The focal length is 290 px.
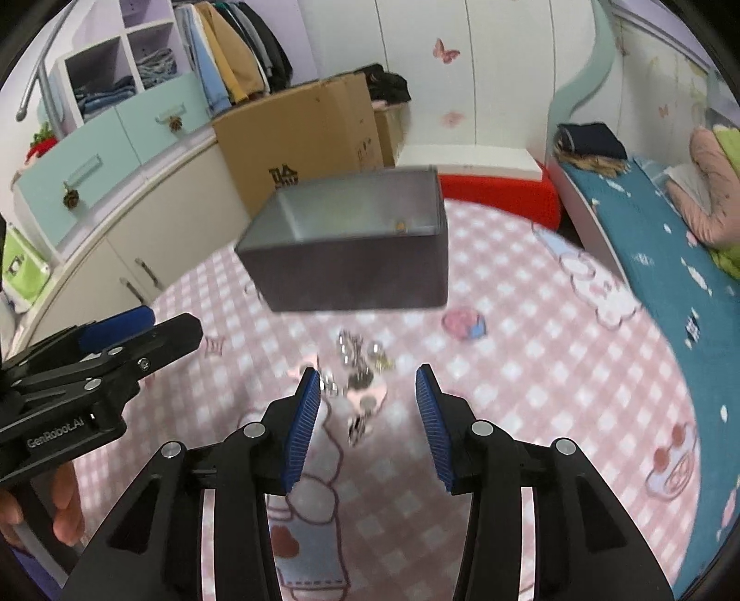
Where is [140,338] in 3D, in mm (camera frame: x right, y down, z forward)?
(-94, 13, 93)

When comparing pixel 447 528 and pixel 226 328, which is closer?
pixel 447 528

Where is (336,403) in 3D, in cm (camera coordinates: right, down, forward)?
(-1.8, 6.0, 17.2)

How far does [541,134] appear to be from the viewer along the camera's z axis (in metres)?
1.031

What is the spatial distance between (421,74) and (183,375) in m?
1.462

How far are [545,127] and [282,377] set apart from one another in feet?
5.116

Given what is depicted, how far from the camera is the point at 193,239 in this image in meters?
0.773

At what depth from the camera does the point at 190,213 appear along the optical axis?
2.432 feet

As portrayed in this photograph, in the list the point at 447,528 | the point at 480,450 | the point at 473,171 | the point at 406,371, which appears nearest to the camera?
the point at 480,450

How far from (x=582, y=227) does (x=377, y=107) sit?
36.00 inches

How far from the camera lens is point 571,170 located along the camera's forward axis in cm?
86.7

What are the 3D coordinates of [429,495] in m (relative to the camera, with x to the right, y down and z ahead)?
(0.034, 0.099, 0.125)

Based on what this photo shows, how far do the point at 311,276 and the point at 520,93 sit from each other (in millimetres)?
1443

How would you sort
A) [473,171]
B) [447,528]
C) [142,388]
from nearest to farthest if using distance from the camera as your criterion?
[447,528], [142,388], [473,171]

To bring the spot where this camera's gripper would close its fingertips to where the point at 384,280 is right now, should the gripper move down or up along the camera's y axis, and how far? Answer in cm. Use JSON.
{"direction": "up", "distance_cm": 5.4}

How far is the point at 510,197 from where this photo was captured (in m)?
1.029

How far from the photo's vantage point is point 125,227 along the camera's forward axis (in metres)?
0.529

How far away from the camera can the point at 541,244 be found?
0.736 ft

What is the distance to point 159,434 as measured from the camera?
0.172m

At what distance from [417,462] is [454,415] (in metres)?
0.074

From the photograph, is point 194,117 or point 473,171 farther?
point 473,171

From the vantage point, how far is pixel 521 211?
1.065 metres

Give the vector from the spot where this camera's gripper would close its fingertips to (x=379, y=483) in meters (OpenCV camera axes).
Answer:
(0.007, 0.059, 0.005)

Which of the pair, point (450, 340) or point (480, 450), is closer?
point (480, 450)

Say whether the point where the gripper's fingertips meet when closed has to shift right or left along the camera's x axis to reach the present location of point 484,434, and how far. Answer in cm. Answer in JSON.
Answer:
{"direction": "right", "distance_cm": 3.3}

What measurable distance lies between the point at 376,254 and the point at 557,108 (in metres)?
1.464

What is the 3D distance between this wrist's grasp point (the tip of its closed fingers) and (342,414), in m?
0.049
